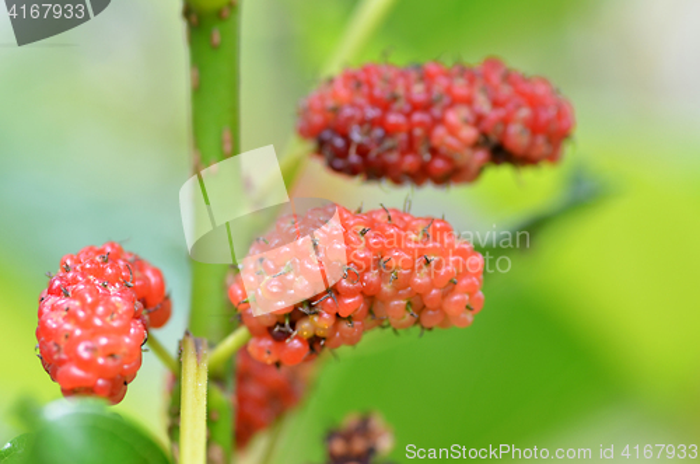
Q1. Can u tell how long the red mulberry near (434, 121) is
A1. Best guess, 0.027 metres.

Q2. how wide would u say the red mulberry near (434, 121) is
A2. Probably around 0.012 metres.

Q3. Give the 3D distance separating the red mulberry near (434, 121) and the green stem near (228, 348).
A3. approx 0.031 metres

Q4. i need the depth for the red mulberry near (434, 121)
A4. About 0.101 metres from the camera.

